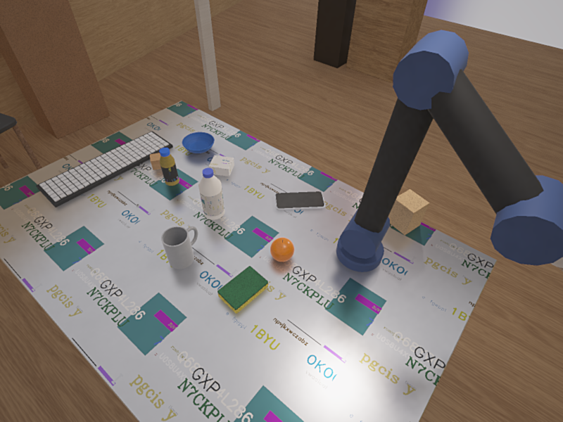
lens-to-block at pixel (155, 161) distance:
121.4cm
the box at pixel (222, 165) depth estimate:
120.9cm
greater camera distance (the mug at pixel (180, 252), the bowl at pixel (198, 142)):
the bowl
